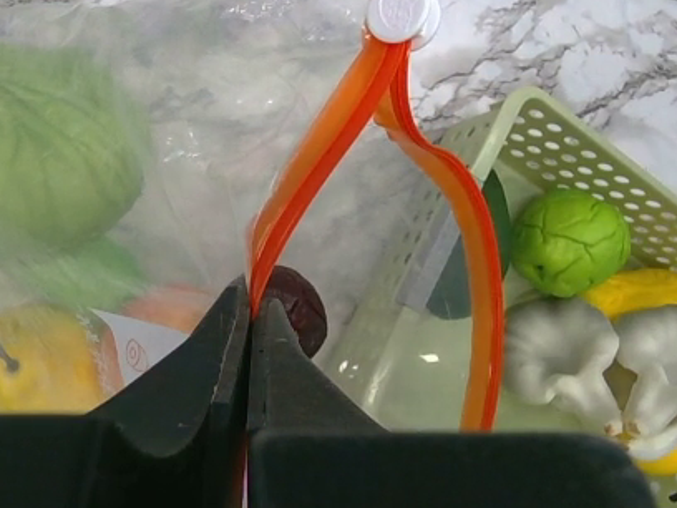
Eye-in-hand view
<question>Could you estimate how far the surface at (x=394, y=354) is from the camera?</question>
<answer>about 33.7 cm</answer>
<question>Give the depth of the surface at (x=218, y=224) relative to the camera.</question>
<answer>about 37.7 cm</answer>
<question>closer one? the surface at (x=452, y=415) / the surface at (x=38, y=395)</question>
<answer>the surface at (x=38, y=395)</answer>
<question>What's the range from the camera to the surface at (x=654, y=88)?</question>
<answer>about 51.9 cm</answer>
